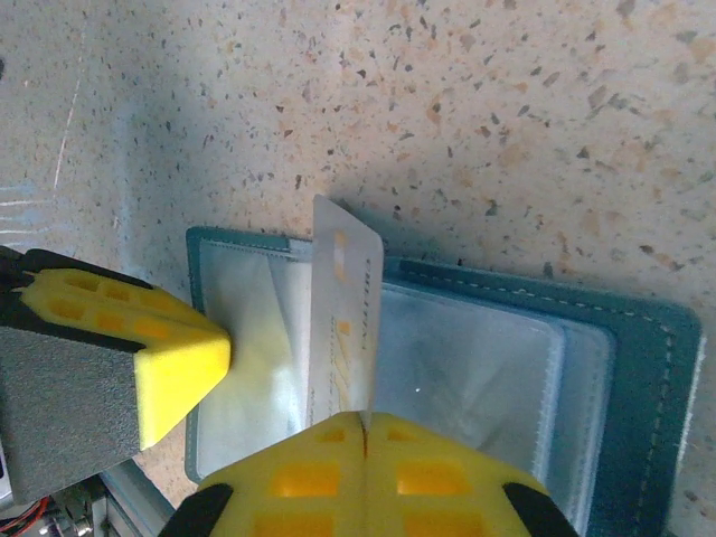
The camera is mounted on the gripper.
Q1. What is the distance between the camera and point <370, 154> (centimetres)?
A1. I'd estimate 11 cm.

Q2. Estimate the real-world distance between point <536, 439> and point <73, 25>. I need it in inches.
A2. I'd say 10 in.

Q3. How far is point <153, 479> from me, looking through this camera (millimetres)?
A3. The depth is 240 mm.

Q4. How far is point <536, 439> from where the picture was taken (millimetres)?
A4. It's roughly 94 mm from the lens.

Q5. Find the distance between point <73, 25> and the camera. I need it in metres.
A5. The depth is 0.20 m.

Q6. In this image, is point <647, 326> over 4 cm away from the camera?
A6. yes

